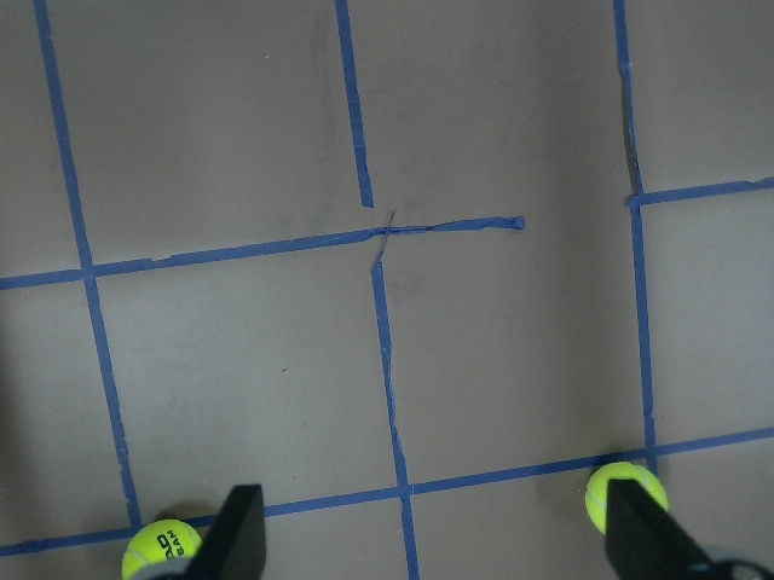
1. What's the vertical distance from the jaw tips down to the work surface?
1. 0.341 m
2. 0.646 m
1
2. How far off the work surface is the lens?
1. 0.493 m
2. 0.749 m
1
